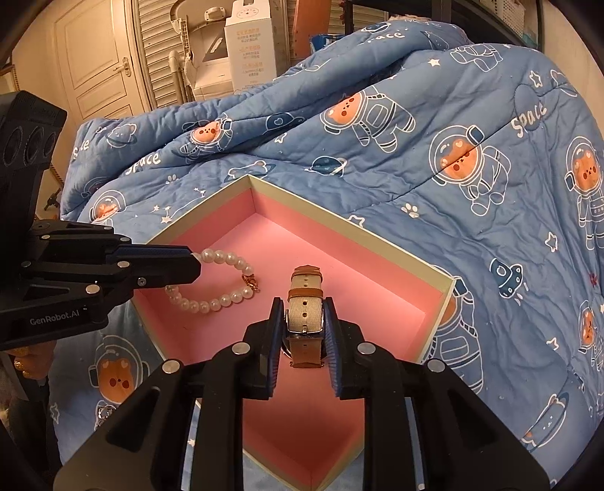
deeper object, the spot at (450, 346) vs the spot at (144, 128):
the spot at (144, 128)
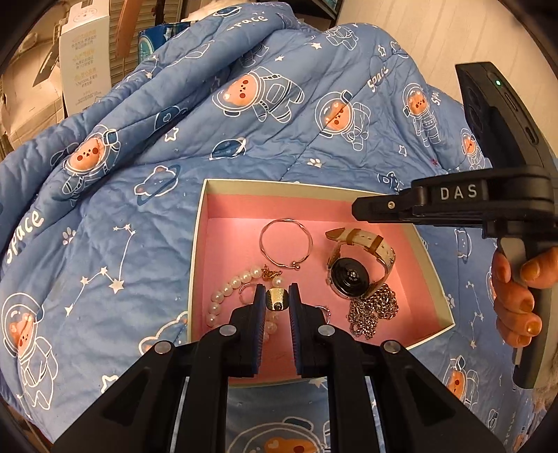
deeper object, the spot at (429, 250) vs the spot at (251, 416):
the spot at (429, 250)
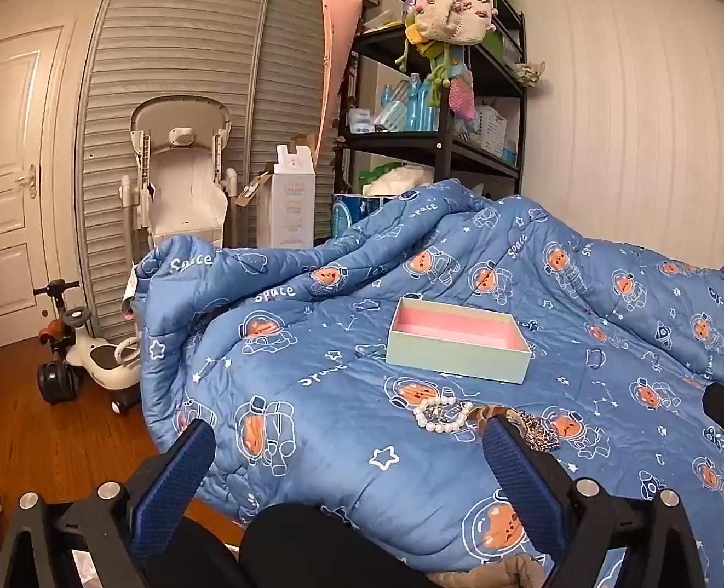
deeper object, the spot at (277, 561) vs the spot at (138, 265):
the spot at (138, 265)
